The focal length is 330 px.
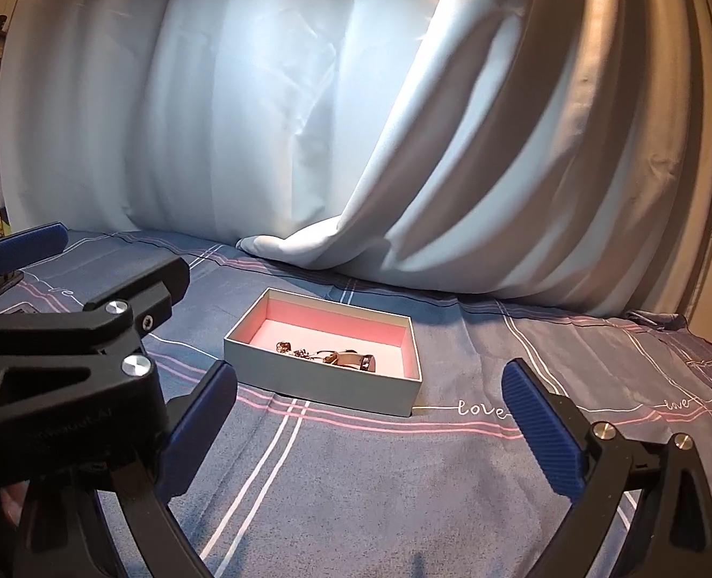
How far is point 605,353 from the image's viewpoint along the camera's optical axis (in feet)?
1.533

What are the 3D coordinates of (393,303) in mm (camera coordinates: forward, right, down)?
(572, 65, 26)

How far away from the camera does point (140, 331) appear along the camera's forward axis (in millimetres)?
86

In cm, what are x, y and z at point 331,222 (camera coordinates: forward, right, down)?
(53.6, -4.1, -10.9)

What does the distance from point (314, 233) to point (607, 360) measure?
1.839 ft

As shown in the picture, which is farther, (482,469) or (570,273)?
(570,273)

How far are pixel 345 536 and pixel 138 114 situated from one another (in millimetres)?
757

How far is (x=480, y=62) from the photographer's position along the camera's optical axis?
355mm

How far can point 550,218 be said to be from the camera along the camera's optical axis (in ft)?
1.671

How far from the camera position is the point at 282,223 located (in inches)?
25.78

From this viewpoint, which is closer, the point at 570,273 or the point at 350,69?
the point at 350,69

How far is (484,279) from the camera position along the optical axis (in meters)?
0.591

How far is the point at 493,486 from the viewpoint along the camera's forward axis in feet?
0.741

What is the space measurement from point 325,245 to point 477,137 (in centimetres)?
28.5

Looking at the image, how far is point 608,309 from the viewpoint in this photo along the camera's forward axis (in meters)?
0.645

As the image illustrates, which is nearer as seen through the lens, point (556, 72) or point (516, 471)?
point (516, 471)

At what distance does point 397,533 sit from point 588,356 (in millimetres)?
460

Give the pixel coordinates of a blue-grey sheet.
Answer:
[423,508]
